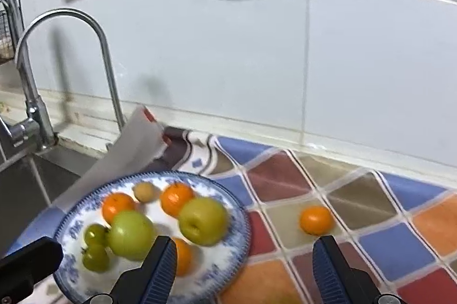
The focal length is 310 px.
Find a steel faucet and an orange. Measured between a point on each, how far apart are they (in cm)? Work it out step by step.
Steel faucet: pixel (37, 124), depth ≈ 50.5 cm
Orange: pixel (177, 195), depth ≈ 33.1 cm
Gap across the image ≈ 34.6 cm
Depth gap = 50.5 − 33.1 = 17.4 cm
Total distance = √(gap across the image² + depth gap²) = √(34.6² + 17.4²) = 38.7 cm
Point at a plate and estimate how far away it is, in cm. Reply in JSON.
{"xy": [219, 263], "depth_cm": 28.0}
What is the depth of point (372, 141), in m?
0.349
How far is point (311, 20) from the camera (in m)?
0.309
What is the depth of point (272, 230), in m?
0.327
